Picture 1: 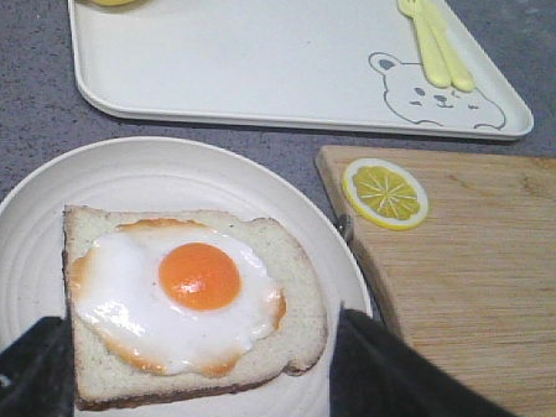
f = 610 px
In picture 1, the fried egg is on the left.
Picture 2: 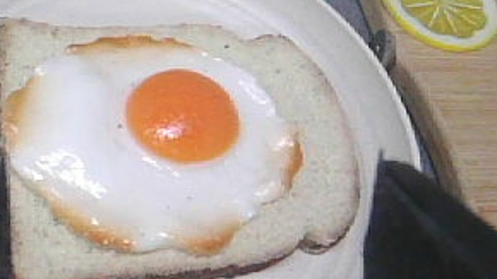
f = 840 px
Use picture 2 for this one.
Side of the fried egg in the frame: left.
